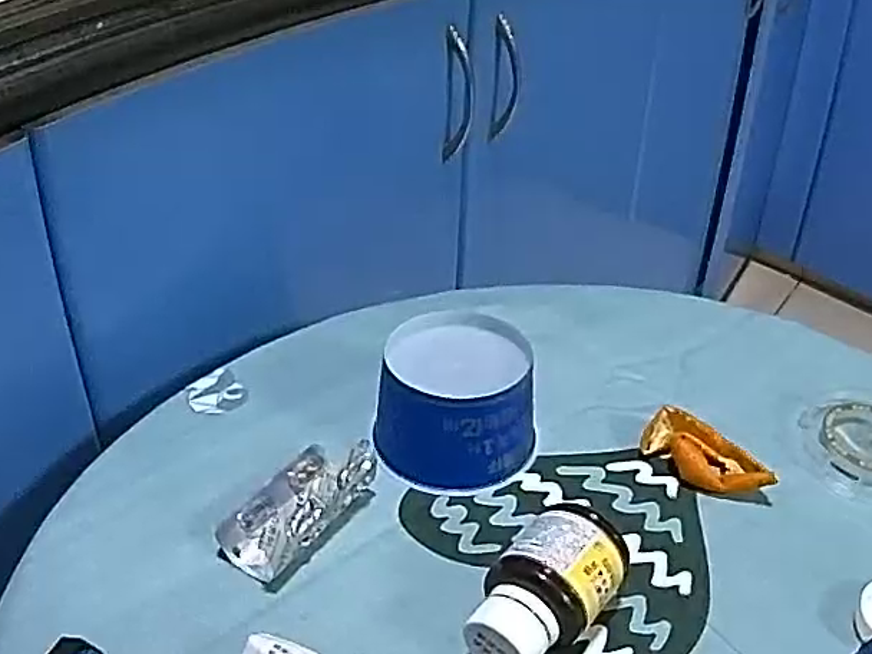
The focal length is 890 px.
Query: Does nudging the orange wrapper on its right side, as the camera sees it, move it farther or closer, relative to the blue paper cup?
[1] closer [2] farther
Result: [1]
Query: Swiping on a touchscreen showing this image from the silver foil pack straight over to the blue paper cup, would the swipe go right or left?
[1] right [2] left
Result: [1]
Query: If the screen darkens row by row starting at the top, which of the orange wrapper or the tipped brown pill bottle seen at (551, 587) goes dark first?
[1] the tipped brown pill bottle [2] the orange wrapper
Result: [2]
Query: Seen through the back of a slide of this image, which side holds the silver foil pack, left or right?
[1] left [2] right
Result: [2]
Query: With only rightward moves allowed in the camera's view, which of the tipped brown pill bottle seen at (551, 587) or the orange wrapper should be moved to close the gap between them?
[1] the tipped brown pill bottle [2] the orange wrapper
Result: [1]
